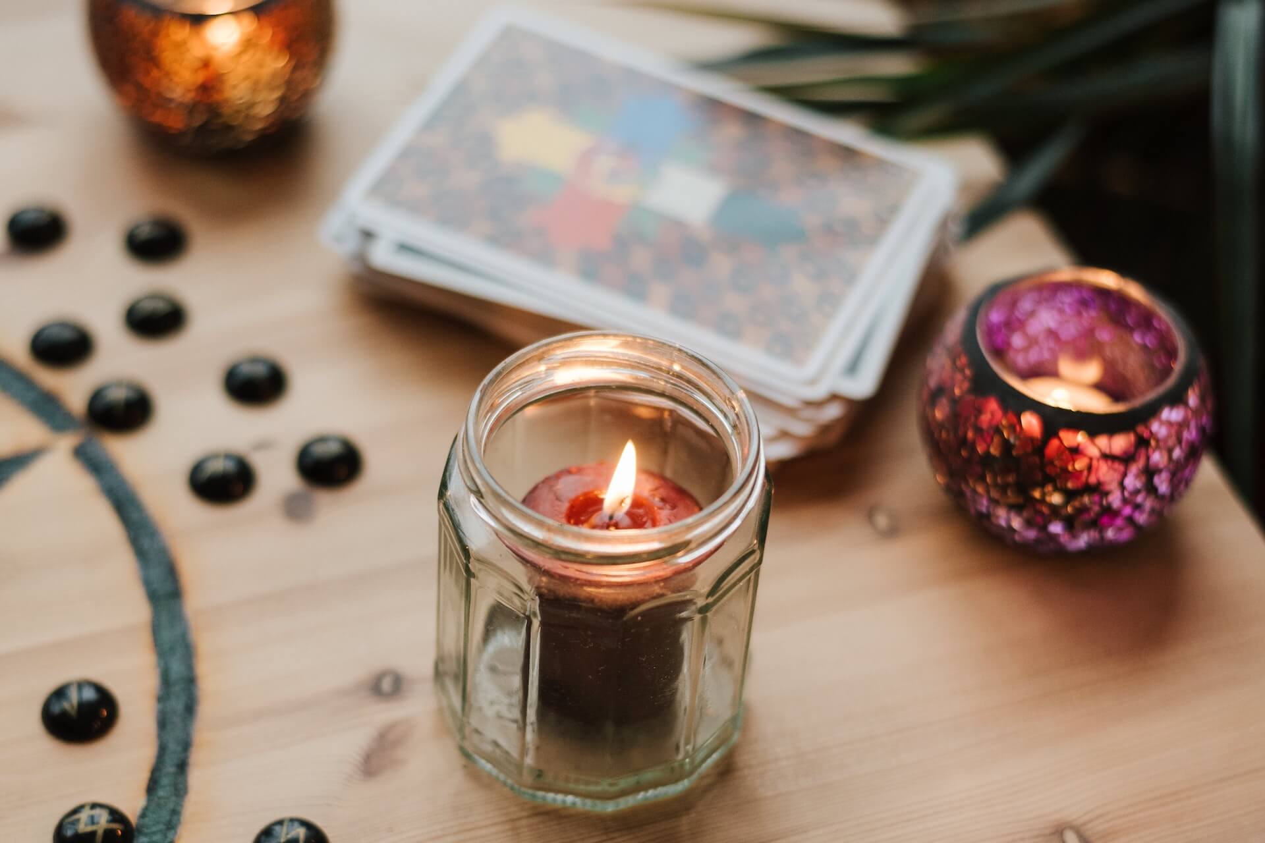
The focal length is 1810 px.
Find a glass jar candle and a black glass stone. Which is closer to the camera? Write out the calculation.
Glass jar candle: at (599, 568), depth ≈ 38.4 cm
Black glass stone: at (80, 712), depth ≈ 43.1 cm
Comparison: 38.4 < 43.1
Answer: glass jar candle
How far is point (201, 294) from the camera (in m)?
0.535
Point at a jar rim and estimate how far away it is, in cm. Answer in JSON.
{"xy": [635, 539], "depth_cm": 37.6}
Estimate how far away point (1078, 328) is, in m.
0.495
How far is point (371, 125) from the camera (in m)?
0.597
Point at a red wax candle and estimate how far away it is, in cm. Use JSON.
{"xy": [609, 617], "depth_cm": 39.0}
